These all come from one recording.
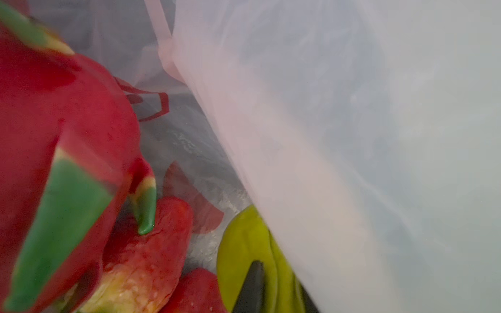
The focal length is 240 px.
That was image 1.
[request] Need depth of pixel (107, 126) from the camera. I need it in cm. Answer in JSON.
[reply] {"estimate_cm": 10.4}
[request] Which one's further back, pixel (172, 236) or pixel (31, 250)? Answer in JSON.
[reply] {"estimate": "pixel (172, 236)"}
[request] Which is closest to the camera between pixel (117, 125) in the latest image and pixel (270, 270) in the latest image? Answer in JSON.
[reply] {"estimate": "pixel (270, 270) in the latest image"}
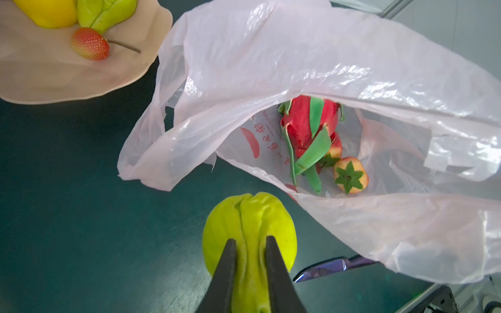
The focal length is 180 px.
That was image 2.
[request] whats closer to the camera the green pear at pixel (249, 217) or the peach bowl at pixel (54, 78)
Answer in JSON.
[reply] {"estimate": "green pear"}
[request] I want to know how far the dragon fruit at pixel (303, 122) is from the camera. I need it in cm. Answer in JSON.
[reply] {"estimate_cm": 27.4}
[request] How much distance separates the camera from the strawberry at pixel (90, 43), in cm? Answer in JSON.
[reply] {"estimate_cm": 22.5}
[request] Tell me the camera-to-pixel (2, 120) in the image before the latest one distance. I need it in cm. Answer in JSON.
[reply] {"estimate_cm": 7.9}
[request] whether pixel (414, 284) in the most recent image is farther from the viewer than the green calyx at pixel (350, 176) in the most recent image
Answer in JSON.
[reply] {"estimate": true}
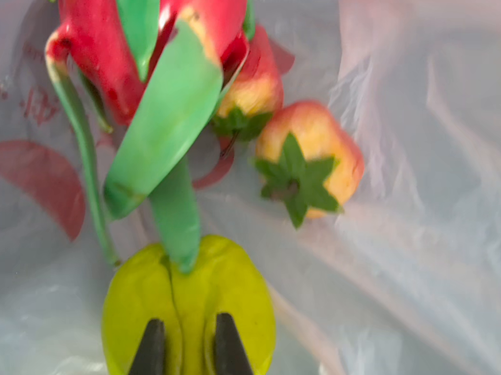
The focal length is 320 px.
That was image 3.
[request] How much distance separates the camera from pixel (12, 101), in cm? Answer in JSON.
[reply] {"estimate_cm": 14.0}
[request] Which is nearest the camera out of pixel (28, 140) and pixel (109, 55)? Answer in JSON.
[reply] {"estimate": "pixel (109, 55)"}
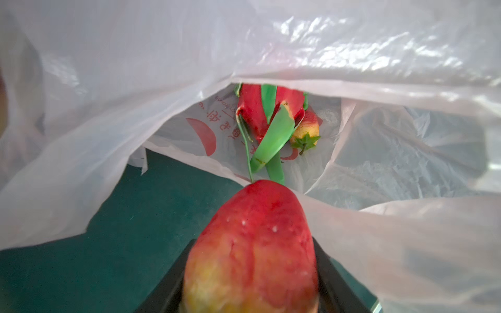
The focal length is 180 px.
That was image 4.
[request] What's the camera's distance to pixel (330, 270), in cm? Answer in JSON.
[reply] {"estimate_cm": 7.5}
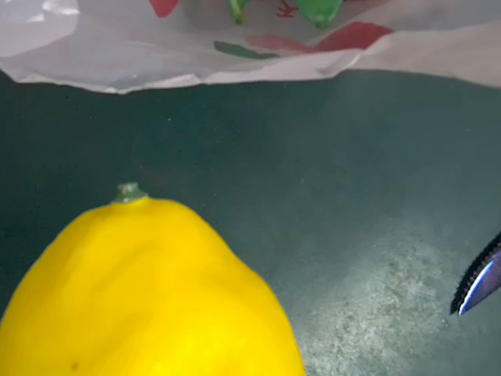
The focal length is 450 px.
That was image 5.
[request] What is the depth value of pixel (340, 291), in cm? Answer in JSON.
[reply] {"estimate_cm": 23.0}
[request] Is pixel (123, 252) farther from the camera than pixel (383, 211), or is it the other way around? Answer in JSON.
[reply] {"estimate": "pixel (383, 211)"}
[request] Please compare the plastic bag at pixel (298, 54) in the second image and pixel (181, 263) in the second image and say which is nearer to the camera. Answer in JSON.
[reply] {"estimate": "plastic bag at pixel (298, 54) in the second image"}
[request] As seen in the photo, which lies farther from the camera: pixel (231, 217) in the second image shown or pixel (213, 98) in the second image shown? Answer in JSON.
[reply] {"estimate": "pixel (213, 98) in the second image shown"}
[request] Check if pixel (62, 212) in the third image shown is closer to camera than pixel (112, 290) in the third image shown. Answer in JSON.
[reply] {"estimate": false}
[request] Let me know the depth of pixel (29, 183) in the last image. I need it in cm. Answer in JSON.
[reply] {"estimate_cm": 19.5}
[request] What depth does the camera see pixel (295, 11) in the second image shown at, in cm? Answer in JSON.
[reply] {"estimate_cm": 13.3}
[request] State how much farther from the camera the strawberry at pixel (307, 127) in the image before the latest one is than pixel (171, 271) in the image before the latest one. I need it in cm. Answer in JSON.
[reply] {"estimate_cm": 17.6}
